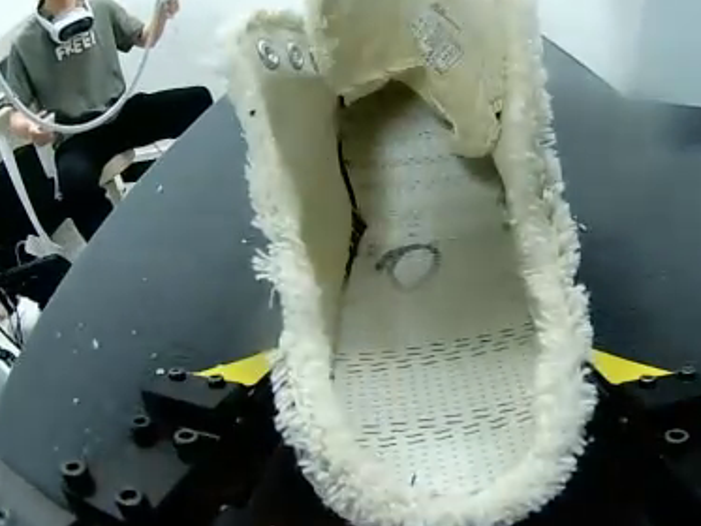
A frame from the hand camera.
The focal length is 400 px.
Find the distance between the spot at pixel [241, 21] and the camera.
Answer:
Approx. 9.8cm
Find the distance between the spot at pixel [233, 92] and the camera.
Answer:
Approx. 9.6cm
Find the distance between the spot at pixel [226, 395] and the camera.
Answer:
Approx. 8.0cm
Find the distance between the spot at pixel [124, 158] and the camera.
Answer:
Approx. 133.0cm
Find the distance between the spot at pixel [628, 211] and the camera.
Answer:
Approx. 15.8cm
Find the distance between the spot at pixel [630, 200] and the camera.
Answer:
Approx. 16.3cm
